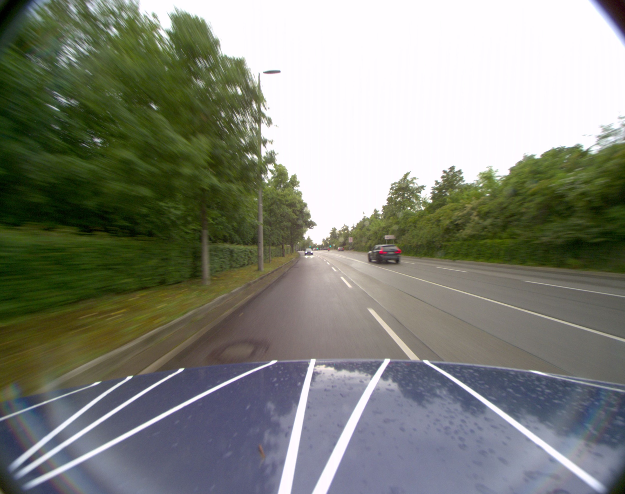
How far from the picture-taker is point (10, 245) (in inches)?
124

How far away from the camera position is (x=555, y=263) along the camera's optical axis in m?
10.6

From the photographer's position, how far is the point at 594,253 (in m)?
9.26

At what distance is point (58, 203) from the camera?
20.1 ft

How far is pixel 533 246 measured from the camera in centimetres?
1184

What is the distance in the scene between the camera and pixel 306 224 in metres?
25.9

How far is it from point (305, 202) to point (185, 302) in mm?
22491

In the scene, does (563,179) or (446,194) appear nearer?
(563,179)

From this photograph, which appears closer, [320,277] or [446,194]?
[320,277]

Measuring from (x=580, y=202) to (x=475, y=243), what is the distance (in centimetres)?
672

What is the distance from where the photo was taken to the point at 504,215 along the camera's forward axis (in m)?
16.3

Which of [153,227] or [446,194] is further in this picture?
[446,194]

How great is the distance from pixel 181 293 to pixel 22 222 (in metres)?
4.45

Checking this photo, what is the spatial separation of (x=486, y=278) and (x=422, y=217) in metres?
21.6

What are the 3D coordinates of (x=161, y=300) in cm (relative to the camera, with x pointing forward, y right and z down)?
(526, -365, 122)

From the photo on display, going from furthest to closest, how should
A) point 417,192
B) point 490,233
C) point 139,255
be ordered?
point 417,192 > point 490,233 > point 139,255

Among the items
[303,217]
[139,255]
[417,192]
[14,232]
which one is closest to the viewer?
[139,255]

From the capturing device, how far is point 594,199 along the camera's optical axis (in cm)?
906

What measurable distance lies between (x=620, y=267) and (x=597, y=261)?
65cm

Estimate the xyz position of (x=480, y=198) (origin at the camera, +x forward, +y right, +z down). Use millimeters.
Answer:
(19212, 14610, -4485)

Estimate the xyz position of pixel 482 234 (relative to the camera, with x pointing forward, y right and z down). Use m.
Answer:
(16.06, 12.33, -1.12)

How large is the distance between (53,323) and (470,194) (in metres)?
27.0

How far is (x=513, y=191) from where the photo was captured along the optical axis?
48.2 feet
